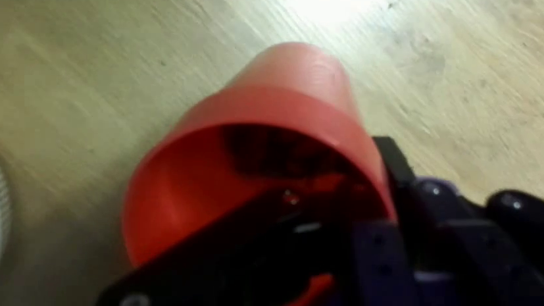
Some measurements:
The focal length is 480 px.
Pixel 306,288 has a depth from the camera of 5 inches.
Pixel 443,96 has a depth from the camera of 13 inches.
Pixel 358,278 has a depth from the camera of 3 inches.
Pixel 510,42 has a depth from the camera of 13 inches.
